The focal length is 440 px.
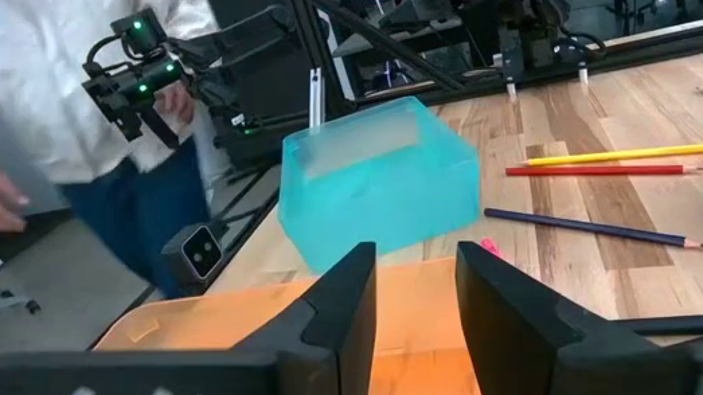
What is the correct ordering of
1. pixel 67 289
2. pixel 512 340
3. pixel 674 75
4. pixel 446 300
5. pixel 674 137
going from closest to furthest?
pixel 512 340 → pixel 446 300 → pixel 674 137 → pixel 674 75 → pixel 67 289

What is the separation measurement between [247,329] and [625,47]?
0.705 meters

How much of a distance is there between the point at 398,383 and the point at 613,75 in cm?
57.4

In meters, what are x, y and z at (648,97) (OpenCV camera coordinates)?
(0.373, -0.126, 0.516)

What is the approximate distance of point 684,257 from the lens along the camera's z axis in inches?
11.32

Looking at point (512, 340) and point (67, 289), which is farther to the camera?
point (67, 289)

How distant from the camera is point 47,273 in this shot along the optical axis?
2.922 meters

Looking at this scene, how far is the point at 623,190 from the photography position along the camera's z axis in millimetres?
374

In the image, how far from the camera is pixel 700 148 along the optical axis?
0.384 meters

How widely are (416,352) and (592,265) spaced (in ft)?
0.475

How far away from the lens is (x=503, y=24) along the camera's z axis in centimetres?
66.0

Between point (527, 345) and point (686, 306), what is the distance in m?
0.264

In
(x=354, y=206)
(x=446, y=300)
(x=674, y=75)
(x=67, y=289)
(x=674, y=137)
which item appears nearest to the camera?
(x=446, y=300)

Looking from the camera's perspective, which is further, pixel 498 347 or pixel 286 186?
pixel 286 186

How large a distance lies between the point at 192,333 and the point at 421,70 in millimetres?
557

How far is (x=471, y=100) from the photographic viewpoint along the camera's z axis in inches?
27.89

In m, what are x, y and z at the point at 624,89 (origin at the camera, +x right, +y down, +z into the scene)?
(0.372, -0.147, 0.563)

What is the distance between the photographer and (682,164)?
1.243 ft

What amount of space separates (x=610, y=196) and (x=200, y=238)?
1.287 feet

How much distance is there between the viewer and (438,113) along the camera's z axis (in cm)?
70.5

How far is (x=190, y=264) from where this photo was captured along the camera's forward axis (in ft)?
1.426

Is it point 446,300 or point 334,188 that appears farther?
point 334,188

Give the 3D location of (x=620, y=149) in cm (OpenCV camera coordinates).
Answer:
(28.1, -5.0, 43.3)
